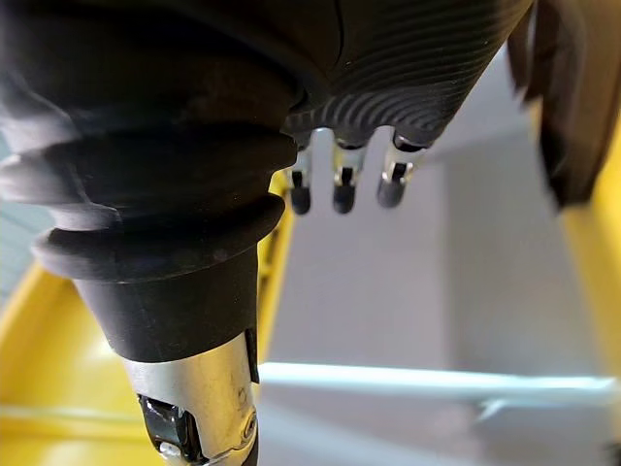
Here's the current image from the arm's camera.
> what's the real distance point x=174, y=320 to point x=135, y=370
Around 22mm
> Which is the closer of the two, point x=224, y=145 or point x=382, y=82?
Point x=224, y=145
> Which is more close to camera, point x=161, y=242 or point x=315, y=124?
Point x=161, y=242
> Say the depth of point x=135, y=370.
Around 77mm
